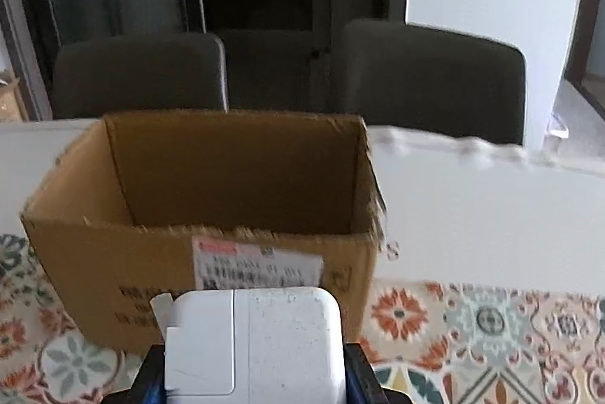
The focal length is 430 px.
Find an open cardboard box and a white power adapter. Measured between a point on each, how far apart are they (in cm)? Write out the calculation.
Open cardboard box: pixel (205, 211), depth ≈ 42.4 cm
White power adapter: pixel (259, 372), depth ≈ 9.9 cm
Difference in the image plane ≈ 7.9 cm
Depth difference = 42.4 - 9.9 = 32.5 cm
Total distance = sqrt(difference in the image plane^2 + depth difference^2) = sqrt(7.9^2 + 32.5^2) = 33.4 cm
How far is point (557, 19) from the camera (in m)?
1.041
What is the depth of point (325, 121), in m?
0.337
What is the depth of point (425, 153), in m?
0.570
